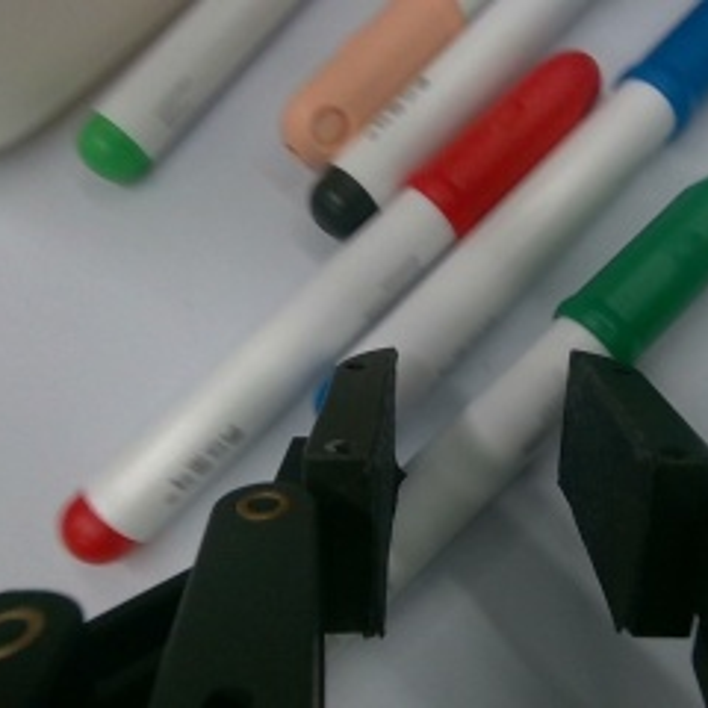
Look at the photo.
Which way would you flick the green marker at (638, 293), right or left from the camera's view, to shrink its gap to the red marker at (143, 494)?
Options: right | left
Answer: left
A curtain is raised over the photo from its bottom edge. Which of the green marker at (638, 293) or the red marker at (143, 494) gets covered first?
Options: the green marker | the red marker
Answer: the red marker
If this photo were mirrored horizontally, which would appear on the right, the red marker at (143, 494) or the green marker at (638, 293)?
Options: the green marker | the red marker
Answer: the red marker
